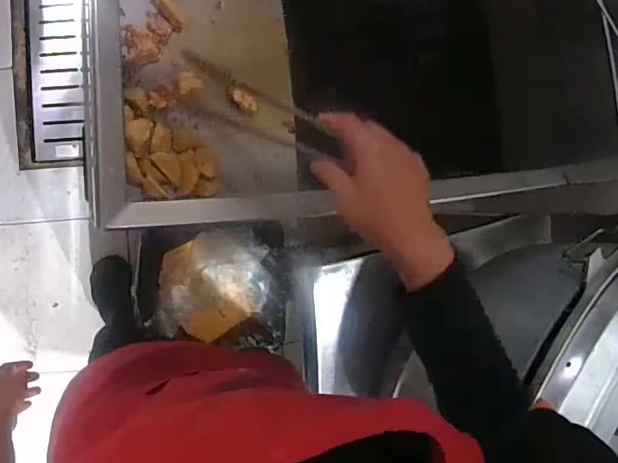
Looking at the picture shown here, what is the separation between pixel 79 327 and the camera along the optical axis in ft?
4.12

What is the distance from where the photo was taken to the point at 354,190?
0.43 meters

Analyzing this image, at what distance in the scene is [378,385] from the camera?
2.969 feet

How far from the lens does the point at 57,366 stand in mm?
1253

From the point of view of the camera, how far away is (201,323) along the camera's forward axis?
101.6cm

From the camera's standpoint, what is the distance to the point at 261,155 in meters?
0.58

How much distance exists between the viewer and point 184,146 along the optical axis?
53.1cm

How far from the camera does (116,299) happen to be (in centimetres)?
131.0
